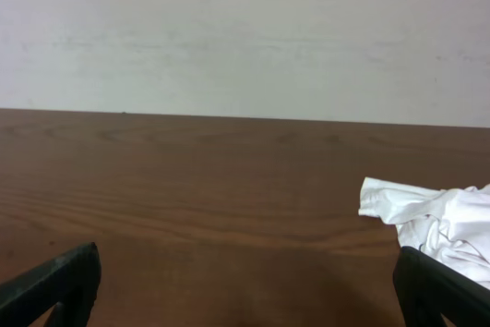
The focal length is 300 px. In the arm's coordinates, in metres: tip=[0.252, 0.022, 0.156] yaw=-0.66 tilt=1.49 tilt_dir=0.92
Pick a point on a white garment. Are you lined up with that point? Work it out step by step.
White garment: at (476, 228)
Spot straight below the gripper: below the image
Offset right in the image ≈ 0.223 m
Offset up in the image ≈ 0.163 m
Image right, in the arm's axes = (cos(yaw), sin(yaw)) = (cos(-0.66), sin(-0.66)) = (0.790, -0.613)
Image up, in the arm's axes = (-sin(yaw), cos(yaw)) = (0.613, 0.790)
Move = offset right * image right + offset up * image up = 0.223 * (0.790, -0.613) + 0.163 * (0.613, 0.790) = (0.276, -0.008) m
Target = tip + move = (0.252, 0.022) + (0.276, -0.008) = (0.528, 0.014) m
Length of the move = sqrt(0.276^2 + (-0.008)^2) = 0.276 m
Lined up (within 0.02 m)? 0.276 >= 0.02, so no
